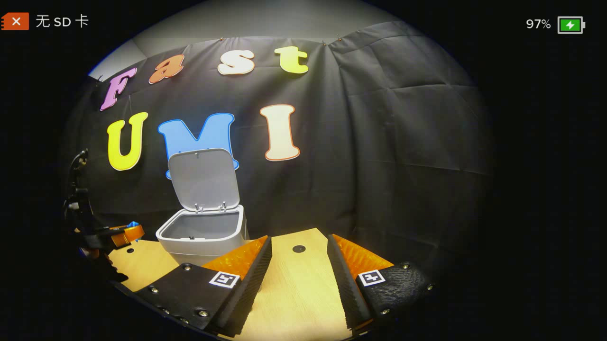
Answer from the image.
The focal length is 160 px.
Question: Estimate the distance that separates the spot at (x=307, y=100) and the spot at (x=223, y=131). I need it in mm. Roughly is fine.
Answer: 454 millimetres

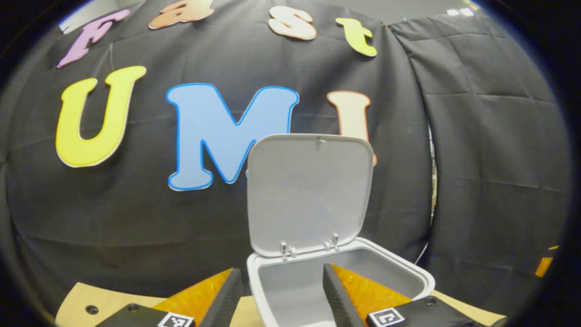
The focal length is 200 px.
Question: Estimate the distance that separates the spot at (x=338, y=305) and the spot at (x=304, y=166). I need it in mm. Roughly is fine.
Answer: 215 millimetres

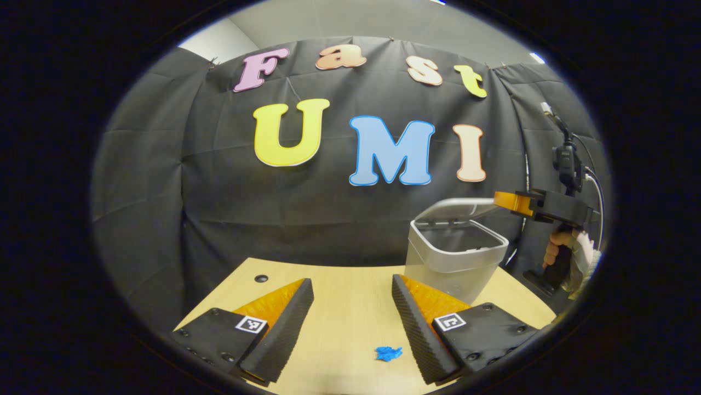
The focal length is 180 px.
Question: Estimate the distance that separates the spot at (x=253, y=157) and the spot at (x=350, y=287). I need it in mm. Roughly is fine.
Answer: 729 millimetres

